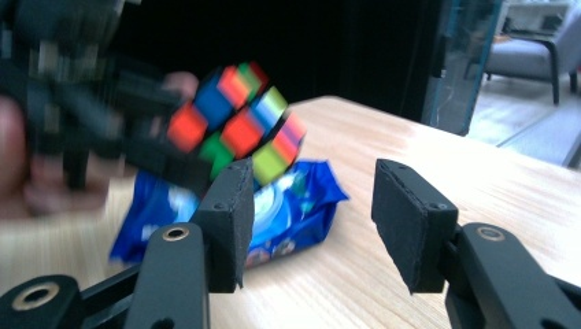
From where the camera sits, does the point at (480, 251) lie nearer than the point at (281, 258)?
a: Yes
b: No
a
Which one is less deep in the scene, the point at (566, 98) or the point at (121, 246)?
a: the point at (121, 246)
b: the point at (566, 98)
a
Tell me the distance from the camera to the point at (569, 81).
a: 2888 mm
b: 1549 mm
a
